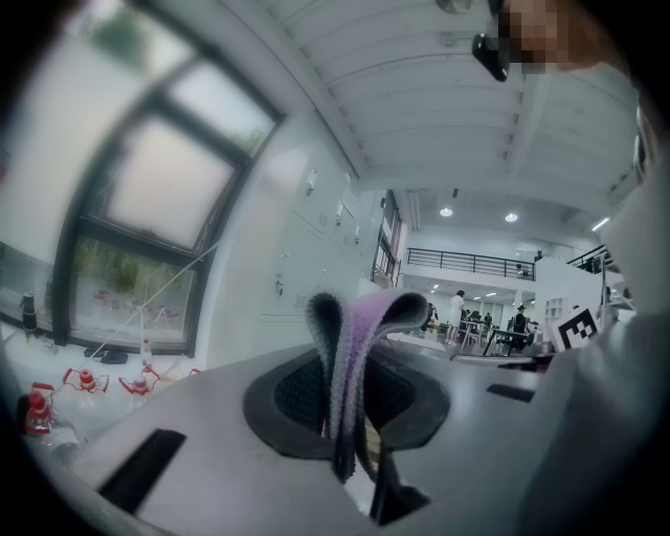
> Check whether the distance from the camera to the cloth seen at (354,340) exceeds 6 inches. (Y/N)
N
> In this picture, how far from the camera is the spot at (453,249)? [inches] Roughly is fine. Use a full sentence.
The depth at the spot at (453,249) is 229 inches.
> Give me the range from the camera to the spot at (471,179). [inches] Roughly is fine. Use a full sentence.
Judging by eye, the spot at (471,179) is 55 inches from the camera.
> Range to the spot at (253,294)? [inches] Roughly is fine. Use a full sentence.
The spot at (253,294) appears at a camera distance of 23 inches.
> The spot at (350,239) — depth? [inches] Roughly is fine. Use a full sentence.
The z-distance from the camera to the spot at (350,239) is 43 inches.
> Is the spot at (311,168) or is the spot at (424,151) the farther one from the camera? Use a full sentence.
Of the spot at (311,168) and the spot at (424,151), the one farther from the camera is the spot at (424,151).
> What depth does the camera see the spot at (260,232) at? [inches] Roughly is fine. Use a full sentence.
The camera sees the spot at (260,232) at a depth of 26 inches.
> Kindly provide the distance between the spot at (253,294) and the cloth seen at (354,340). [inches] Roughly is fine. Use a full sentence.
The direct distance between the spot at (253,294) and the cloth seen at (354,340) works out to 23 inches.
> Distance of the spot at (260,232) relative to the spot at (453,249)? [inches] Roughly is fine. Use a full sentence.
A string stretched from the spot at (453,249) to the spot at (260,232) would measure 292 inches.
